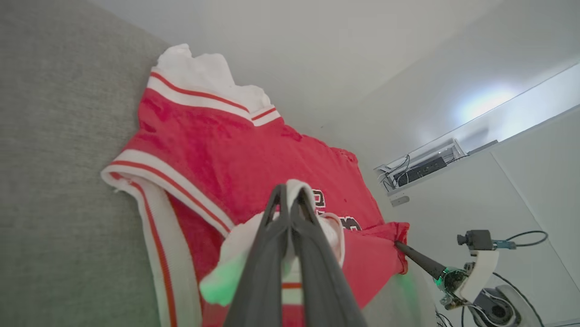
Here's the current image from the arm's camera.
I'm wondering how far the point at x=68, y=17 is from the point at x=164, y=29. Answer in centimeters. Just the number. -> 21.6
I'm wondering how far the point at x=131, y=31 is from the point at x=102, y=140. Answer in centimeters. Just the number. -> 14.6
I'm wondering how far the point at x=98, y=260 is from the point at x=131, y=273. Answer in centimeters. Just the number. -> 1.7
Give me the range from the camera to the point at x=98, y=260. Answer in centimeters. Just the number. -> 11.1
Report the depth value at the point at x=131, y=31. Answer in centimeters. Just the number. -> 22.3
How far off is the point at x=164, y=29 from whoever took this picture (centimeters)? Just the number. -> 37.2
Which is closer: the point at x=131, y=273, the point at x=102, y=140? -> point at x=131, y=273
